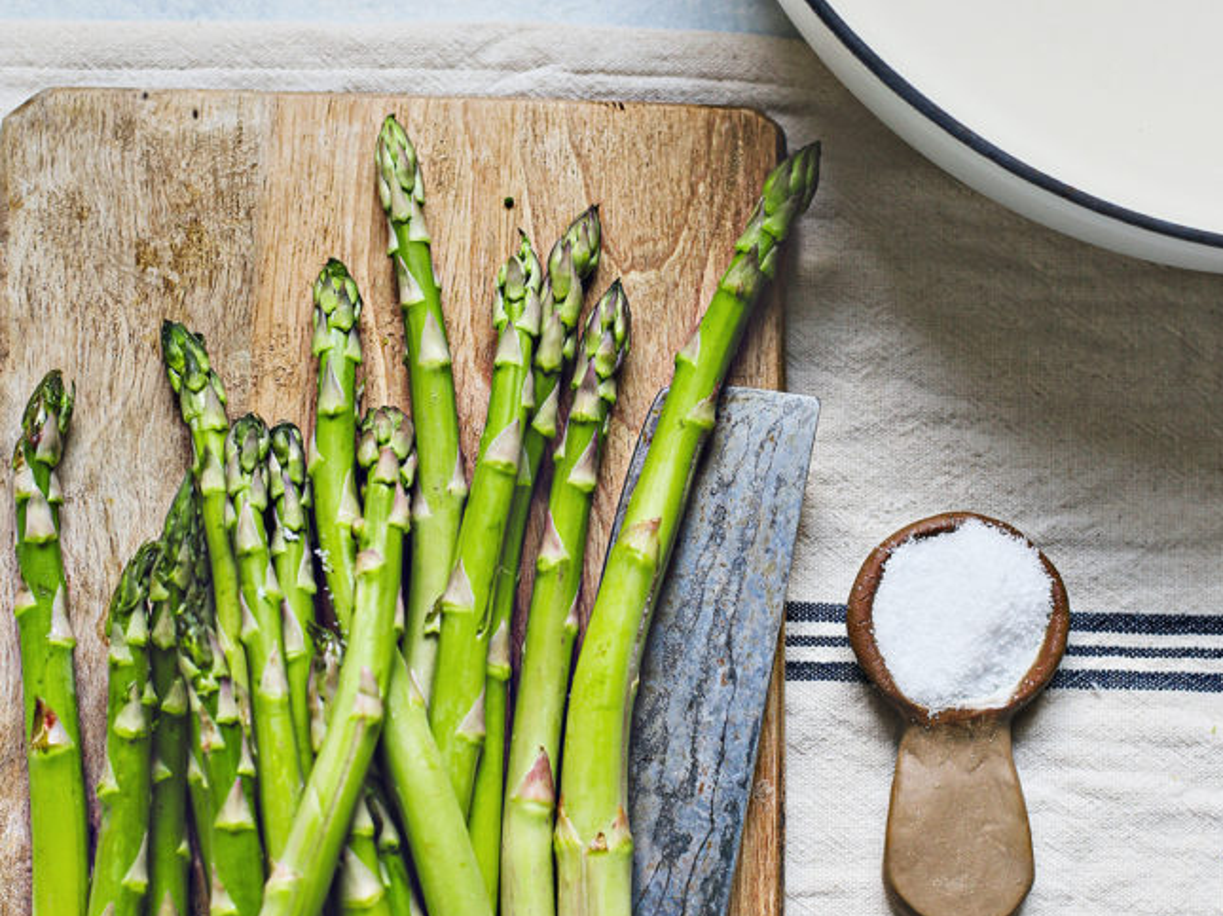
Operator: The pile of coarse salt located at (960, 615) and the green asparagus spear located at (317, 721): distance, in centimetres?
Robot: about 13.5 cm
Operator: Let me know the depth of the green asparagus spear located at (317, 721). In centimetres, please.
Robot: about 42.0 cm
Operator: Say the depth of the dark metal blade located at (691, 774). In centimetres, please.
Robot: about 43.3 cm
